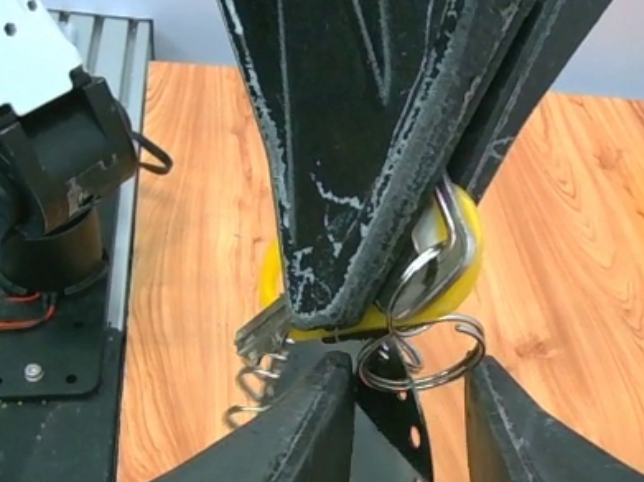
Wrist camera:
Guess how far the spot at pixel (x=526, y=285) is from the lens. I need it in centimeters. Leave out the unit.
54.7
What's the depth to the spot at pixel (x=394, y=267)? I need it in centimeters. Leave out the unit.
10.6
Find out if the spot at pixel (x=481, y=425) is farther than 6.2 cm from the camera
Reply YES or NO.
YES
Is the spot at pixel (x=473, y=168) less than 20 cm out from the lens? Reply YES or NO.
YES
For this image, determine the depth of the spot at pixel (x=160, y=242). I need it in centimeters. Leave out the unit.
53.3
